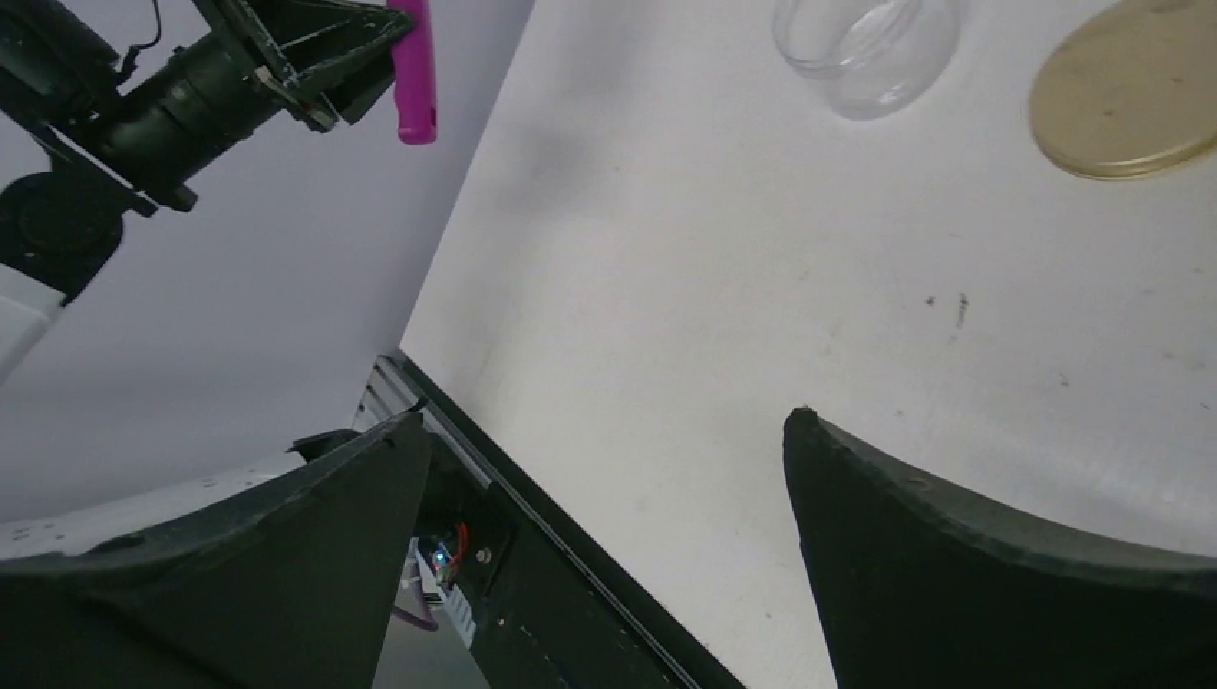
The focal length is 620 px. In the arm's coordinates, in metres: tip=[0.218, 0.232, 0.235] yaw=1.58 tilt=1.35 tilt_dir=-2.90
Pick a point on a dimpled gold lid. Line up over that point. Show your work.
Dimpled gold lid: at (1125, 82)
Going straight down, the gripper lands at: (941, 505)
Error right in the picture ~ 0.114 m
Error up in the picture ~ 0.171 m
Picture right, in the arm's axes = (cos(yaw), sin(yaw)) = (cos(1.58), sin(1.58)) = (-0.009, 1.000)
Picture up, in the arm's axes = (-sin(yaw), cos(yaw)) = (-1.000, -0.009)
Move = error right * picture right + error up * picture up = 0.114 * (-0.009, 1.000) + 0.171 * (-1.000, -0.009) = (-0.172, 0.112) m
New position = tip + move = (0.218, 0.232) + (-0.172, 0.112) = (0.046, 0.344) m
Distance to move = sqrt((-0.172)**2 + 0.112**2) = 0.205 m
Lined up already (within 0.02 m)? 0.205 >= 0.02, so no
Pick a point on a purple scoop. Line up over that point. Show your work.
Purple scoop: at (412, 50)
Going straight down, the gripper lands at: (941, 505)
Error right in the picture ~ -0.195 m
Error up in the picture ~ 0.283 m
Picture right, in the arm's axes = (cos(yaw), sin(yaw)) = (cos(1.58), sin(1.58)) = (-0.009, 1.000)
Picture up, in the arm's axes = (-sin(yaw), cos(yaw)) = (-1.000, -0.009)
Move = error right * picture right + error up * picture up = -0.195 * (-0.009, 1.000) + 0.283 * (-1.000, -0.009) = (-0.281, -0.198) m
New position = tip + move = (0.218, 0.232) + (-0.281, -0.198) = (-0.063, 0.034) m
Distance to move = sqrt((-0.281)**2 + (-0.198)**2) = 0.344 m
Lined up already (within 0.02 m)? 0.344 >= 0.02, so no
